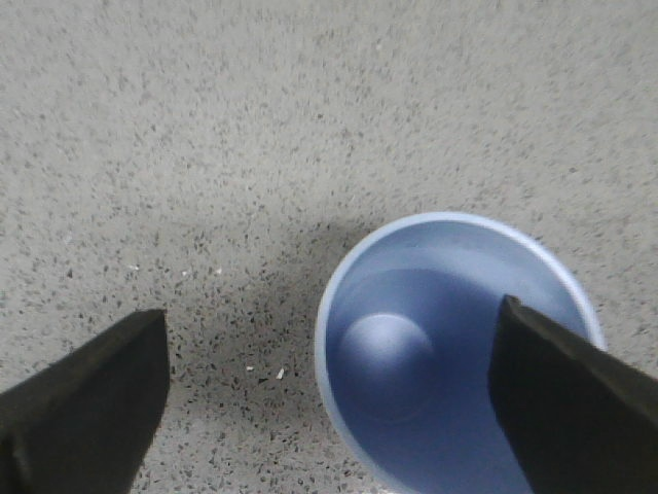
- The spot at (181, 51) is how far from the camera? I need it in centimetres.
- approx. 27.8 centimetres
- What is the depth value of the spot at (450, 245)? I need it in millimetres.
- approx. 164 millimetres
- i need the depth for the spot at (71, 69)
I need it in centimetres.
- approx. 26.9 centimetres
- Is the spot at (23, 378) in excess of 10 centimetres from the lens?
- yes
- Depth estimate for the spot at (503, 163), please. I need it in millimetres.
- approx. 274 millimetres
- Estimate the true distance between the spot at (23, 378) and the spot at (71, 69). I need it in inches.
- approx. 6.1 inches
